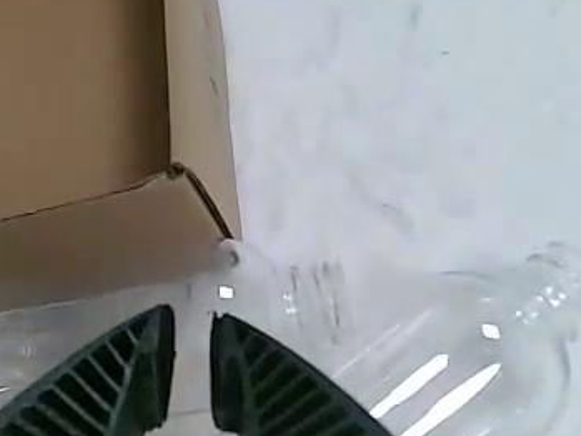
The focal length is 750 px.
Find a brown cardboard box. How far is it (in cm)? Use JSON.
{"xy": [70, 177], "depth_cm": 24.2}
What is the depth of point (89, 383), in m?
0.118
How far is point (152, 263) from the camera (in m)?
0.211
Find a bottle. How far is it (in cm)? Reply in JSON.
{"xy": [470, 373], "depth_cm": 17.8}
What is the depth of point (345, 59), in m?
0.234
